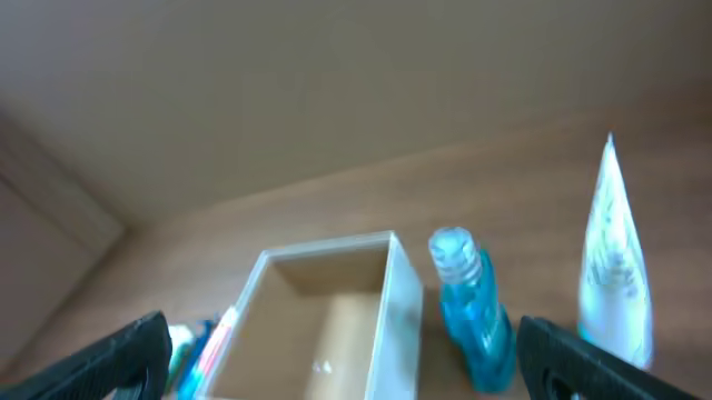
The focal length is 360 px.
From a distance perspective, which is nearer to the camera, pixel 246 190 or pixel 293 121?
pixel 293 121

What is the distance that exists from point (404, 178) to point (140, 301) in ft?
1.881

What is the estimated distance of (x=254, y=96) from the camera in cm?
66.2

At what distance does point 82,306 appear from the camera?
80.6 cm

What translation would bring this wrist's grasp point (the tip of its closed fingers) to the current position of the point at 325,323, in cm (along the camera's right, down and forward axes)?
(-3.6, 12.9, 37.8)

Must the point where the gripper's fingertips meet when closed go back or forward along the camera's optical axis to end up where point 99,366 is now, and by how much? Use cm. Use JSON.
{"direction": "back", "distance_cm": 2.7}

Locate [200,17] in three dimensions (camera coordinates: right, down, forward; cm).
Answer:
(-24.7, -29.5, 58.2)

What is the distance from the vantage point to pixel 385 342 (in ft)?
1.019

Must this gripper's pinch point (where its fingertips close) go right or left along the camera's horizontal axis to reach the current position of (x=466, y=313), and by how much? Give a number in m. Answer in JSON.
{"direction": "right", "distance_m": 0.086}

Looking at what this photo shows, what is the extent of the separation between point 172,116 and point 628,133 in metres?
0.786

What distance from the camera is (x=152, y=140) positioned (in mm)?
785

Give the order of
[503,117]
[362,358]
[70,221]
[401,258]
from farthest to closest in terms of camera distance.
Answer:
[70,221]
[503,117]
[362,358]
[401,258]

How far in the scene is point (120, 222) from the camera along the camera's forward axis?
100.4 cm

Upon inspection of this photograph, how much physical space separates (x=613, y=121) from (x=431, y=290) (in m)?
0.376

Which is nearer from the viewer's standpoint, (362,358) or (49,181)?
(362,358)

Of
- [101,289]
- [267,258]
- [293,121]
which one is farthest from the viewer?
[101,289]

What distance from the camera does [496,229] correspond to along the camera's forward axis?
0.471 metres

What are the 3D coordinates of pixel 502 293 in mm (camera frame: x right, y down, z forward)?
(166, 106, 399)

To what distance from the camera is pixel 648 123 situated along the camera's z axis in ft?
1.619

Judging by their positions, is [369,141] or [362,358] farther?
[369,141]

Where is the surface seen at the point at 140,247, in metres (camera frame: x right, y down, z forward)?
(-0.541, 0.124, 0.915)

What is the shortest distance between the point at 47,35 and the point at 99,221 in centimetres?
48.2

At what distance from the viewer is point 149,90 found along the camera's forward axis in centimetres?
69.9

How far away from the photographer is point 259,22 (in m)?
0.568

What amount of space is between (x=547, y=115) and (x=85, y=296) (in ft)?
3.422

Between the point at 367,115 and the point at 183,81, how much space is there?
13.85 inches

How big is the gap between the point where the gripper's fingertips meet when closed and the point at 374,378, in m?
0.216
